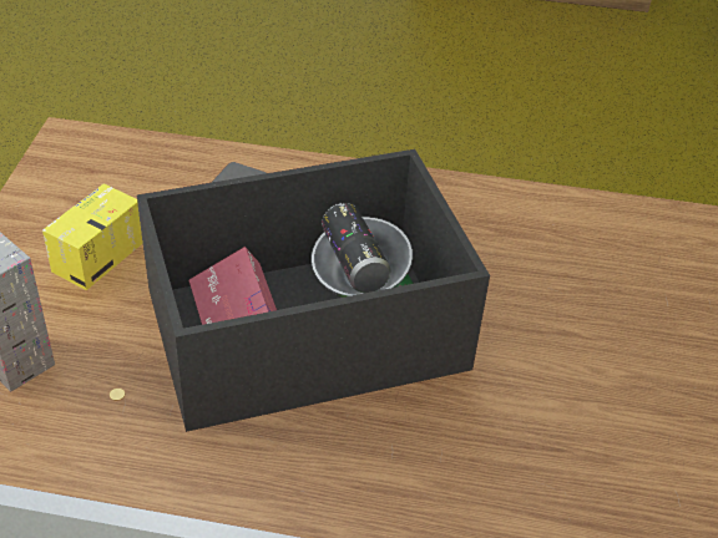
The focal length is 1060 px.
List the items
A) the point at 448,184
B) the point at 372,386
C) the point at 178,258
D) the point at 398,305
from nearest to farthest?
the point at 398,305 < the point at 372,386 < the point at 178,258 < the point at 448,184

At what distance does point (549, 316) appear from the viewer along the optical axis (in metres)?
1.465

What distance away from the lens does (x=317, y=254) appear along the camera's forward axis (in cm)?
139.0

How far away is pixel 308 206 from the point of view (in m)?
1.442

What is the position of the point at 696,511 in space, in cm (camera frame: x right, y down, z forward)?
(39.3, 28.2, 124.1)

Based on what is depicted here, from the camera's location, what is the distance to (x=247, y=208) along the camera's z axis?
1411mm

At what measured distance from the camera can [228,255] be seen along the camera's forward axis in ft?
4.779

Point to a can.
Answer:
(355, 248)

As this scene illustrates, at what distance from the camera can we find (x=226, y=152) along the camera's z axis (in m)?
1.705

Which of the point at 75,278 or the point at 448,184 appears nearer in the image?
the point at 75,278

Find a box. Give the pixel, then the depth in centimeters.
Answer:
(94, 237), 142.6 centimeters

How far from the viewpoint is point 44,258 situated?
1.504m

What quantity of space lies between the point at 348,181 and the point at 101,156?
472 millimetres

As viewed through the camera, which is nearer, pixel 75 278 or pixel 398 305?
pixel 398 305

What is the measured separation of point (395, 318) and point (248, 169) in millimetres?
497

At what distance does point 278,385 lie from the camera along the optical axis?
1284mm

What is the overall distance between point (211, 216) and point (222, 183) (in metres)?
0.051

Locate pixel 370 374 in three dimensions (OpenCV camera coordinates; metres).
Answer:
(0.015, 0.132, 1.325)

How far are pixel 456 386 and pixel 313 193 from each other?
322 mm
